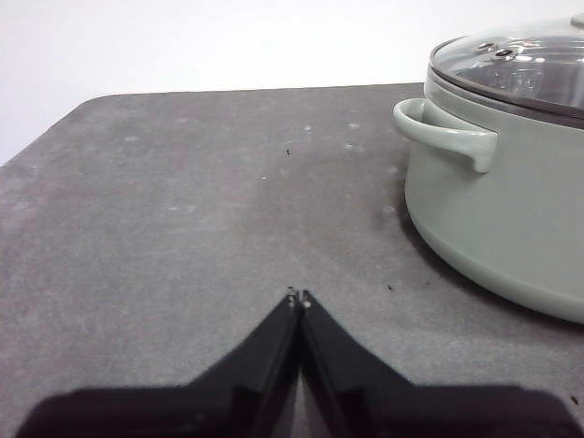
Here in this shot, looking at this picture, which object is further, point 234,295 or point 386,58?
point 386,58

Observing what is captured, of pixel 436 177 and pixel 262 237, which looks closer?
pixel 436 177

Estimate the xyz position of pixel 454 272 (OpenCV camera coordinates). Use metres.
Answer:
(0.123, 0.041, 0.321)

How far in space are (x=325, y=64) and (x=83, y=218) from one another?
1.693 ft

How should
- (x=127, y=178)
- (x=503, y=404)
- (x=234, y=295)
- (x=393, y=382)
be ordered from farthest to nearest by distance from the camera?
(x=127, y=178), (x=234, y=295), (x=393, y=382), (x=503, y=404)

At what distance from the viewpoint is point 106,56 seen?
0.74 m

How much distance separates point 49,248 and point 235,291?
0.585ft

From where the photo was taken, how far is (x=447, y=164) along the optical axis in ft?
0.88

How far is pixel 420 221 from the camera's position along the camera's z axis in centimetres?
32.1

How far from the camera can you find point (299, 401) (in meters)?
0.24

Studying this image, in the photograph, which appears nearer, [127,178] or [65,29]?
[127,178]

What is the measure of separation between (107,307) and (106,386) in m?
0.07

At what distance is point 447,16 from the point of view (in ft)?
2.36

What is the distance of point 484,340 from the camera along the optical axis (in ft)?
0.87

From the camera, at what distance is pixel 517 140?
0.739 ft

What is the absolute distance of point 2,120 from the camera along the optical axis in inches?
30.30

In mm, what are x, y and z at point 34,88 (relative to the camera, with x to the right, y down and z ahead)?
(-451, -229, 754)

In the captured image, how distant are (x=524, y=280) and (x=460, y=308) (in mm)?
50

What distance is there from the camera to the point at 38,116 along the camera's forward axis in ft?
2.55

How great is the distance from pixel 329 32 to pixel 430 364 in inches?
24.76

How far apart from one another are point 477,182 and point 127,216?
312mm

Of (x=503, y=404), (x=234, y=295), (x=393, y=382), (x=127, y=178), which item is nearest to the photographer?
(x=503, y=404)

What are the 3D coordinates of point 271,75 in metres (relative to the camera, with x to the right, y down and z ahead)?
(-0.036, -0.260, 0.770)
